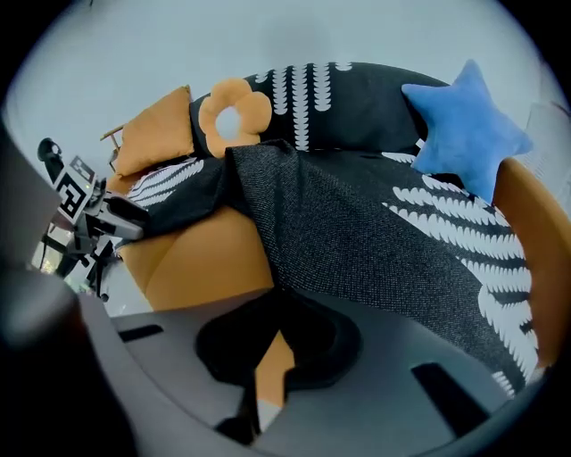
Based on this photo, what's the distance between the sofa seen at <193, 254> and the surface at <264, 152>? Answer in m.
About 0.191 m

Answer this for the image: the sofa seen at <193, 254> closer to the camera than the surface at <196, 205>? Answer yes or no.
Yes

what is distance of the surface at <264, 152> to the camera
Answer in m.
About 0.187 m

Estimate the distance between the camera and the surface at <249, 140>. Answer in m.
About 0.385 m

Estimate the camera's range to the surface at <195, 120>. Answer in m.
About 0.443 m

